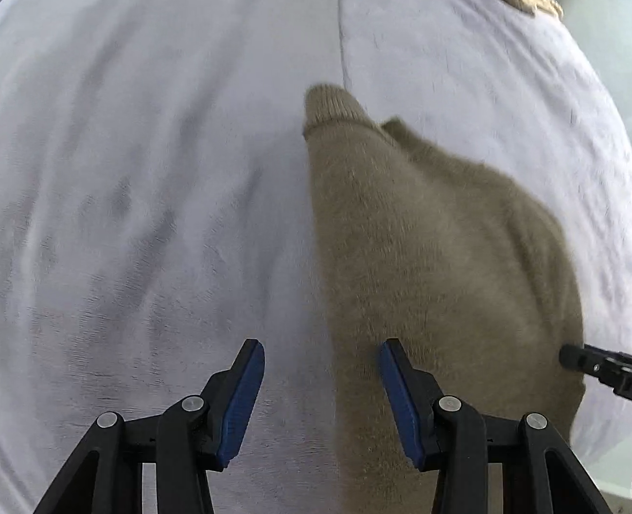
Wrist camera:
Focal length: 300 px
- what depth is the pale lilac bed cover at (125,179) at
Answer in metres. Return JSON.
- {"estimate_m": 0.16}
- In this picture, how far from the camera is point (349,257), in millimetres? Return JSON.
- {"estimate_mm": 123}
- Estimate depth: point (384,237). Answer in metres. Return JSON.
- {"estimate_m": 0.12}
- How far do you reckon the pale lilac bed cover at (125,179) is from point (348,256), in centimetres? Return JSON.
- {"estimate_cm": 15}
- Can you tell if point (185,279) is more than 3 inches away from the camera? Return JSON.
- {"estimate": true}
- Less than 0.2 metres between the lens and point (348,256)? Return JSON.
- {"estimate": true}
